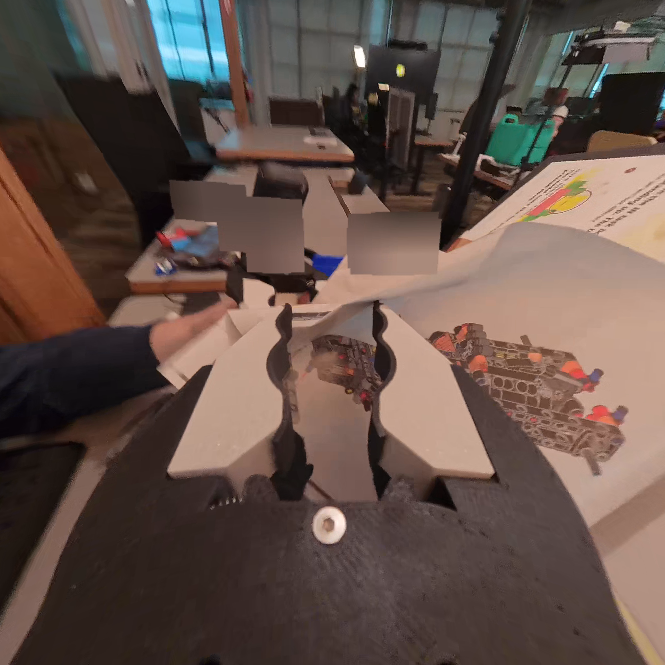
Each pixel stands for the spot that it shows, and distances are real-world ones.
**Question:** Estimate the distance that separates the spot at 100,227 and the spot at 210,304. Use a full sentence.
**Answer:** The actual distance between the spot at 100,227 and the spot at 210,304 is close to 3060 millimetres.

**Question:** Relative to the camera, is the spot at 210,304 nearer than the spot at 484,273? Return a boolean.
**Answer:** False

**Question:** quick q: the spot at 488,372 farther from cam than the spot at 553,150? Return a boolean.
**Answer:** False

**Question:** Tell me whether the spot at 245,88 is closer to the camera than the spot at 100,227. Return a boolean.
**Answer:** False

